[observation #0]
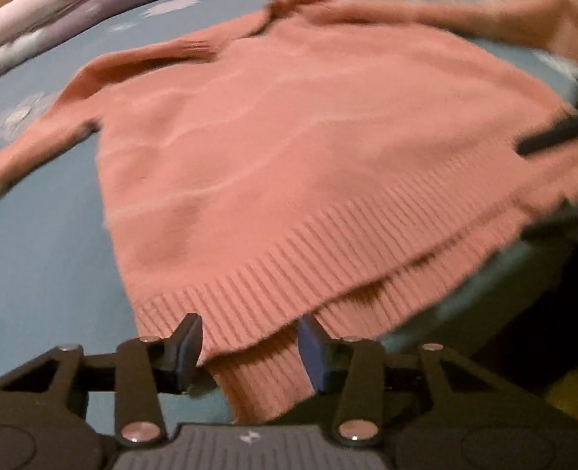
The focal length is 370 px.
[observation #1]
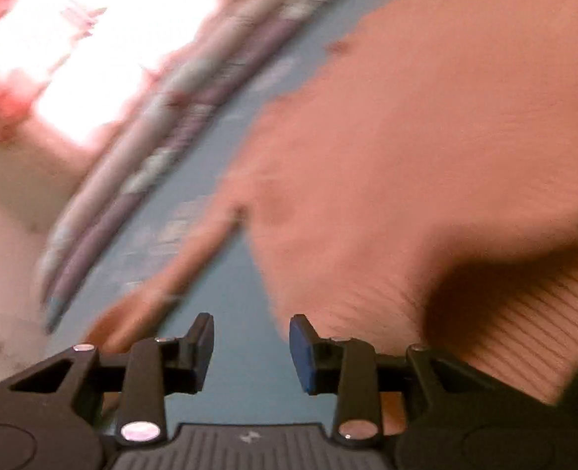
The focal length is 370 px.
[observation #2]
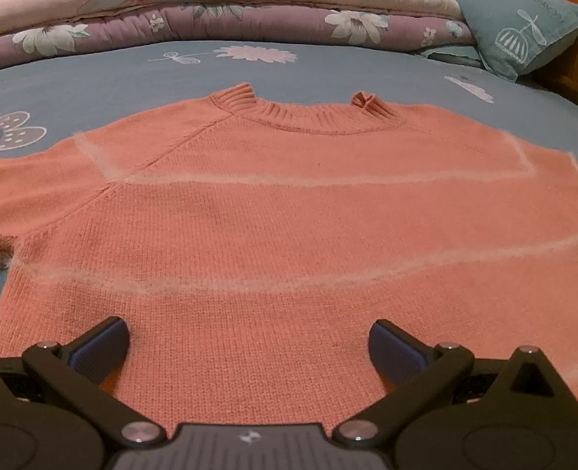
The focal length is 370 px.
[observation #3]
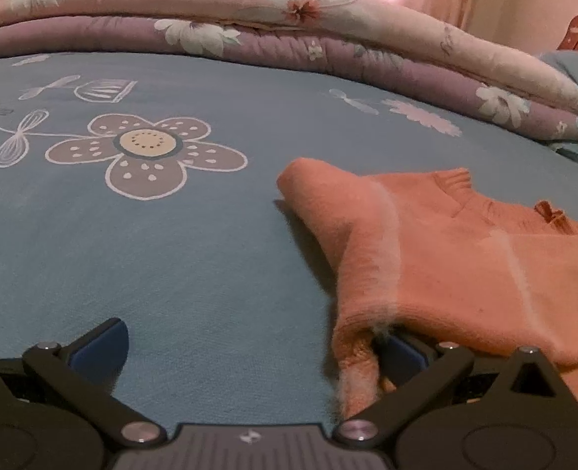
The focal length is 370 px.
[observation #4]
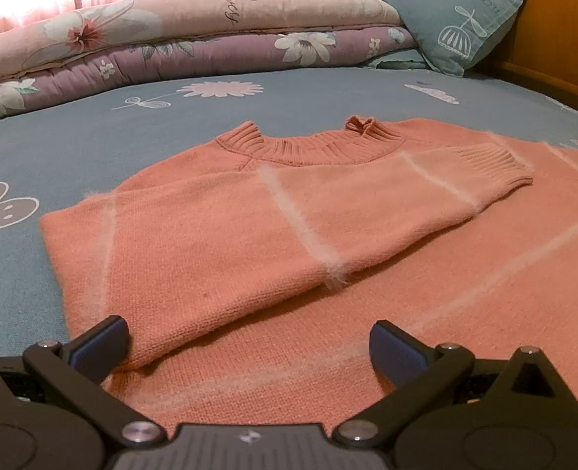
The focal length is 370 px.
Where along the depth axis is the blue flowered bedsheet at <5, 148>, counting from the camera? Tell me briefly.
Maybe 391mm.

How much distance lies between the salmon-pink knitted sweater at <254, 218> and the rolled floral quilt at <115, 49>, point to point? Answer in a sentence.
That's roughly 664mm.

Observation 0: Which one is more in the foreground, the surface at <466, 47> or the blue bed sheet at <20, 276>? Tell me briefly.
The blue bed sheet at <20, 276>, I think.

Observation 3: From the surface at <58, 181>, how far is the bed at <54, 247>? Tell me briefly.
Just about 78mm.

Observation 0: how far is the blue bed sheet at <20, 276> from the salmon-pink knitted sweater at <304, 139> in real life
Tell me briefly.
Looks like 257mm.

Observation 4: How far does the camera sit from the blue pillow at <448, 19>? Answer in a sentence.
That's 834mm.

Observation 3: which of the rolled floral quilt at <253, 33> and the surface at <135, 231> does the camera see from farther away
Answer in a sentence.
The rolled floral quilt at <253, 33> is the farther one.

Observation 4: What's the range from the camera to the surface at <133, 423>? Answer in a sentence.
It's about 59mm away.

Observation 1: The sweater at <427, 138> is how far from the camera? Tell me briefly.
Close to 277mm.

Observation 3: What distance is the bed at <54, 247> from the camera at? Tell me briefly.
Roughly 176mm from the viewpoint.

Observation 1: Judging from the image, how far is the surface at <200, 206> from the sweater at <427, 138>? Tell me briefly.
Roughly 437mm.

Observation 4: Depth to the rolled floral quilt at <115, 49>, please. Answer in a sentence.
It's roughly 642mm from the lens.

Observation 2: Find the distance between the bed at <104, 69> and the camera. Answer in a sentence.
It's about 502mm away.

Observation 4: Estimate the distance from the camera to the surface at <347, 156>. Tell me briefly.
Maybe 335mm.

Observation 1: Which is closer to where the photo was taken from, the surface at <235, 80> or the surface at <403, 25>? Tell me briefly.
Going with the surface at <403, 25>.

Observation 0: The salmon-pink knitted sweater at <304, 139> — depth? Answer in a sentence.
I'd say 278mm.

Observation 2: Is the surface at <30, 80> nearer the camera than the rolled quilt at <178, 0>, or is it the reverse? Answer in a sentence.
That would be the surface at <30, 80>.

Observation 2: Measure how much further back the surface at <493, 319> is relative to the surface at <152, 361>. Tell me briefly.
33mm behind.

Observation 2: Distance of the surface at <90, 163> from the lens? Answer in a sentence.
I'd say 233mm.

